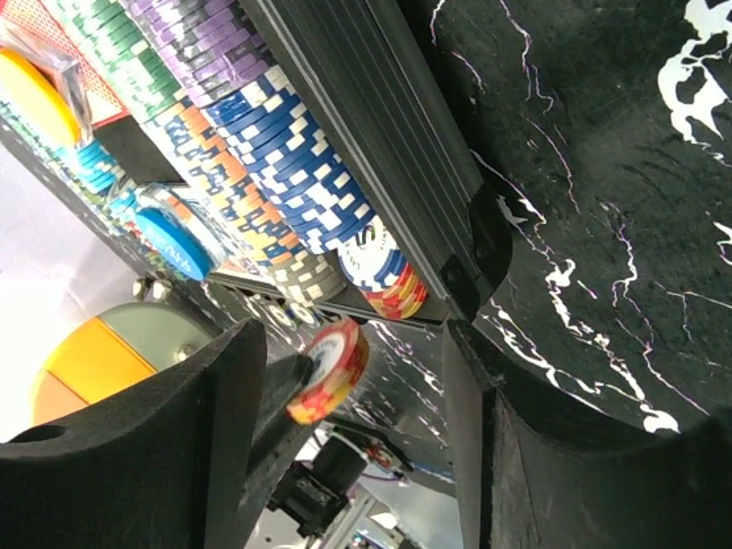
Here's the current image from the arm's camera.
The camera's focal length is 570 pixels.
Looking at this photo, what's the depth of the point at (494, 270)?
A. 5 inches
B. 9 inches
-> B
Tell me how far into the scene the point at (156, 474) sits, measured from the camera.
A. 3 inches
B. 2 inches
C. 1 inch
D. 5 inches
-> A
Quick one: depth of the point at (552, 373)?
A. 21 inches
B. 35 inches
C. 12 inches
-> C
I want the one farther from the camera, the point at (271, 382) or the point at (374, 30).
A. the point at (271, 382)
B. the point at (374, 30)
-> A
Would you say the point at (183, 33) sits under 9 inches away from the camera?
A. Yes
B. No
-> A
